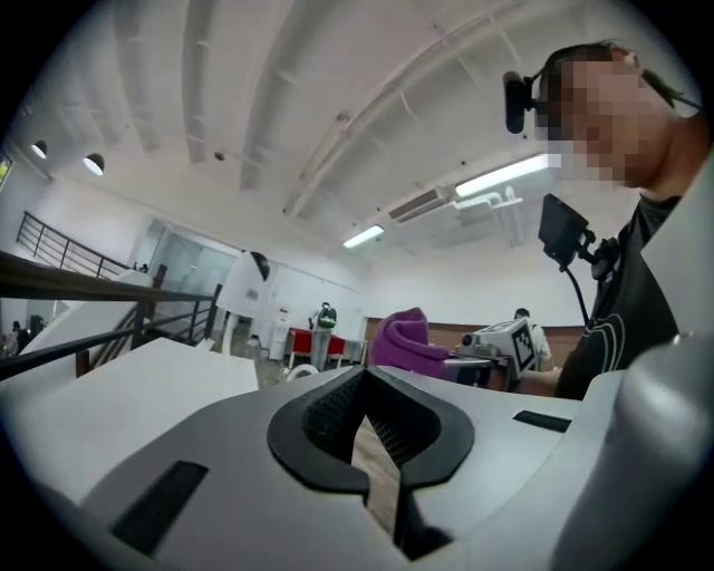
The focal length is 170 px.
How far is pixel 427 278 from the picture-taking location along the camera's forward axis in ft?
12.239

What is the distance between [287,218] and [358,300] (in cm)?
317.1

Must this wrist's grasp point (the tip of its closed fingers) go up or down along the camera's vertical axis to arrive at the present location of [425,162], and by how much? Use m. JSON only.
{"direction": "up", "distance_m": 1.900}

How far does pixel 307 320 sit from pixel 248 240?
2.516 metres

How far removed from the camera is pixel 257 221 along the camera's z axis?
3.769m

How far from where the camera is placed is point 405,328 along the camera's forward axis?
170mm

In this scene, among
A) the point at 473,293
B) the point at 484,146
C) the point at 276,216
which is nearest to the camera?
the point at 484,146

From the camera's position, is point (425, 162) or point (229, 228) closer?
point (425, 162)

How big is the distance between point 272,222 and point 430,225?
378.6cm

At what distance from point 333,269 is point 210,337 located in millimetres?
3646

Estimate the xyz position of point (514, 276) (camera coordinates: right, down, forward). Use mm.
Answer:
(2667, -122, 2332)

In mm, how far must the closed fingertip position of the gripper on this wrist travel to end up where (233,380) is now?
881

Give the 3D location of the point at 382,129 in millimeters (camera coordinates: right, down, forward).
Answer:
(289, -2136, 1857)

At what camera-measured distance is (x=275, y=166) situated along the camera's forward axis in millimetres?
2832

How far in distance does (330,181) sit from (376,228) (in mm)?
1295

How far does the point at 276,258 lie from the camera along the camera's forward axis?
398.7 cm

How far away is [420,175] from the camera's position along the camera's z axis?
2402mm

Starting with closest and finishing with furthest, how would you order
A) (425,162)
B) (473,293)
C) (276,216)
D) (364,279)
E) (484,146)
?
(484,146), (425,162), (473,293), (276,216), (364,279)

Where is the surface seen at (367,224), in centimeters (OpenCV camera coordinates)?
(14.5, -135.2, 377.1)

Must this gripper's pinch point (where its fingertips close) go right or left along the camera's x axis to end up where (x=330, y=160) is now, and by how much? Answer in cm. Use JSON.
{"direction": "left", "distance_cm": 49.2}

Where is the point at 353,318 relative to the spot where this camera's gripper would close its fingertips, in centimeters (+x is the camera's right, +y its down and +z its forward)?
(-25.3, 100.9, 486.1)

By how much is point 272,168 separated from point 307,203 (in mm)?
1097

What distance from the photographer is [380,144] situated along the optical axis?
2.026m

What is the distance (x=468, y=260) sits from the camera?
3.100m

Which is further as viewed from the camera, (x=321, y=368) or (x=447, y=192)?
(x=321, y=368)

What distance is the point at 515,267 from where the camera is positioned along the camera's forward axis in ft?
7.680

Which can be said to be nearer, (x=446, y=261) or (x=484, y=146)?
(x=484, y=146)
